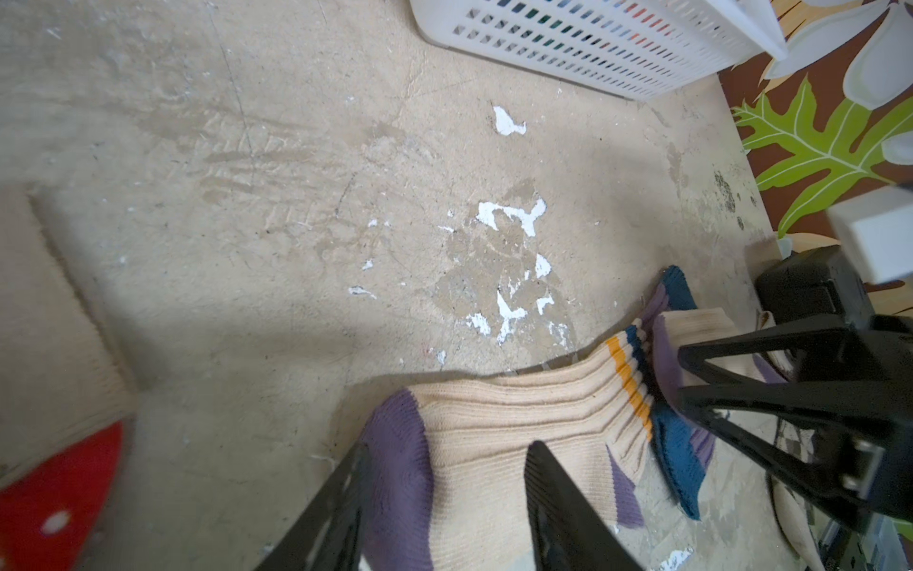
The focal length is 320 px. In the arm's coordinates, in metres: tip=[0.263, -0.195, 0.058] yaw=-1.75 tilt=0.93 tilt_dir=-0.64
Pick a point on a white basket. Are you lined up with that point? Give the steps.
White basket: at (632, 48)
Spot straight below the gripper: (405, 447)
Gap right in the picture ~ 0.139 m
Gap up in the picture ~ 0.233 m
Picture right, in the arm's axes = (cos(yaw), sin(yaw)) = (cos(-1.75), sin(-1.75)) = (-0.178, -0.984)
Picture up, in the arm's axes = (-sin(yaw), cos(yaw)) = (0.984, -0.178)
Move = gap right * picture right + gap up * picture up = 0.139 * (-0.178, -0.984) + 0.233 * (0.984, -0.178) = (0.205, -0.178) m
Goal = tip + move = (0.263, -0.195) + (0.205, -0.178) = (0.468, -0.373) m
Length of the move = sqrt(0.205**2 + (-0.178)**2) = 0.271 m
Lined up (within 0.02 m)? 0.271 >= 0.02, so no
